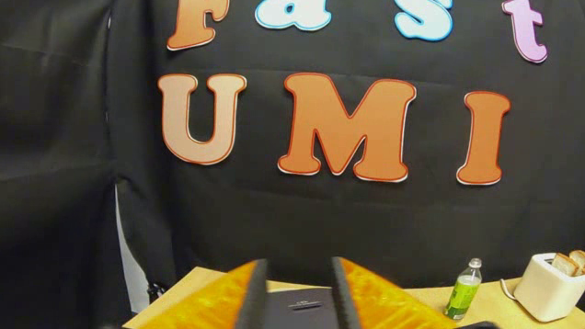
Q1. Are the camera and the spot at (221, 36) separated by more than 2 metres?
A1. no

